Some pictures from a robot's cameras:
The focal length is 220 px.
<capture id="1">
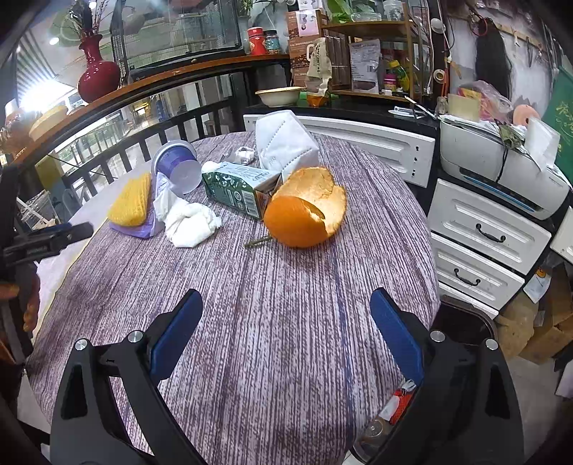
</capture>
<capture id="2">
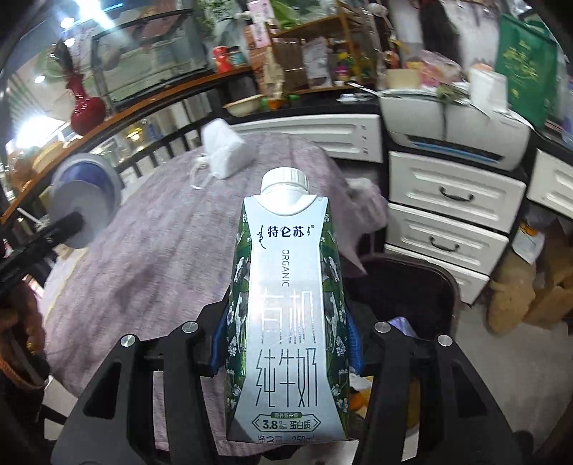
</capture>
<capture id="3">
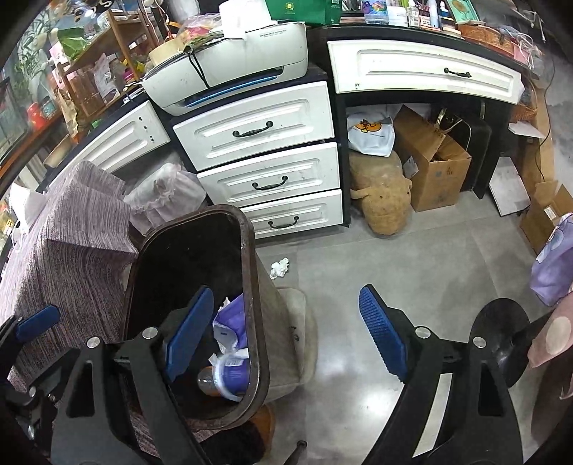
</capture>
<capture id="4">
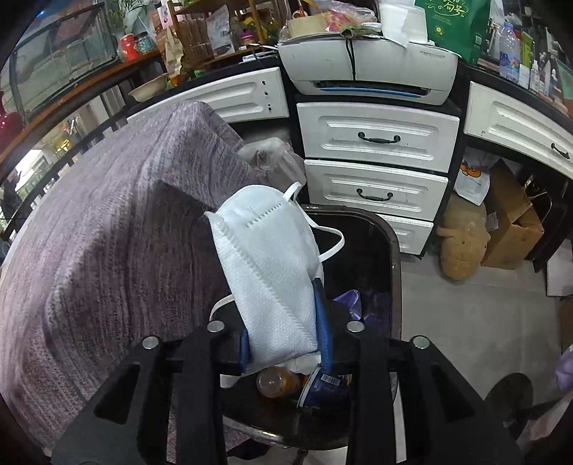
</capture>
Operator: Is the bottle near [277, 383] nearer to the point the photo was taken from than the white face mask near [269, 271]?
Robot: nope
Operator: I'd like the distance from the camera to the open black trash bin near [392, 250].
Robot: 24.1 cm
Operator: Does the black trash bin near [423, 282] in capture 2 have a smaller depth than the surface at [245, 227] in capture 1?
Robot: nope
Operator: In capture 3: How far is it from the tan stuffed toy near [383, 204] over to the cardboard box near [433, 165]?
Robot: 25.5 cm
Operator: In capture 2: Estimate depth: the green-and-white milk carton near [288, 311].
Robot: 8.1 cm
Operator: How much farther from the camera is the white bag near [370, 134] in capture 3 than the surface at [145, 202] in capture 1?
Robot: 43.9 cm
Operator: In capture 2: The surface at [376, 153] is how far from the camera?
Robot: 56.8 cm
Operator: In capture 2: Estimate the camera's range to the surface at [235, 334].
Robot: 7.7 cm
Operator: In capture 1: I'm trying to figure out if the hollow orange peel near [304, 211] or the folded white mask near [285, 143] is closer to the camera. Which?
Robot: the hollow orange peel
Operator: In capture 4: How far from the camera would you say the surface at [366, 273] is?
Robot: 34.2 cm
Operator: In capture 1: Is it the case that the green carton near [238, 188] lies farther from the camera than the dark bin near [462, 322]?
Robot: nope
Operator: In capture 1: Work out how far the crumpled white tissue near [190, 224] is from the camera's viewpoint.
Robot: 24.3 cm
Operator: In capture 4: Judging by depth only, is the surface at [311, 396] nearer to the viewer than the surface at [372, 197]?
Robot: yep
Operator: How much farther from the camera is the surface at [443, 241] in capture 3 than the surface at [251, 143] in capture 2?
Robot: 20.2 cm
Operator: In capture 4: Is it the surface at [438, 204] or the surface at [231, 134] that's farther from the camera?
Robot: the surface at [438, 204]
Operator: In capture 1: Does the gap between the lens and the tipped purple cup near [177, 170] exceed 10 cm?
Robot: yep
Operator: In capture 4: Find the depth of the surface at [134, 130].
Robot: 32.0 cm
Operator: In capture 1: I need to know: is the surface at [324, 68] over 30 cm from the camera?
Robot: yep
